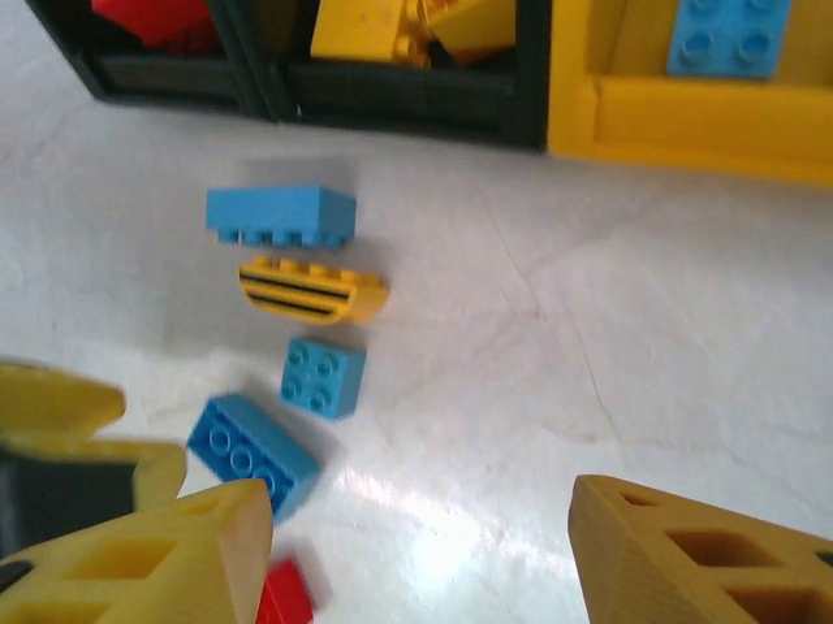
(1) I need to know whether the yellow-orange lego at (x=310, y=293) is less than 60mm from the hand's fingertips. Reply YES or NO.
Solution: NO
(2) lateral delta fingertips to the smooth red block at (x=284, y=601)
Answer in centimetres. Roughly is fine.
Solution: 6cm to the left
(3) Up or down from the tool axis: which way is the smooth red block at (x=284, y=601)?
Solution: down
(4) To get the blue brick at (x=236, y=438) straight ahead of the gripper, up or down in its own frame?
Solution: down
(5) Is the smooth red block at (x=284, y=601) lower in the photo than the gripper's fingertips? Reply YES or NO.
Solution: YES
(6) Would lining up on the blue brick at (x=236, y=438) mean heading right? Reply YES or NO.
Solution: NO
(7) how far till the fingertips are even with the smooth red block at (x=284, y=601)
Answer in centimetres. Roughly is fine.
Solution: 9cm
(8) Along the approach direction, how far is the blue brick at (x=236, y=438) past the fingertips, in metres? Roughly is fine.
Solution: 0.13m
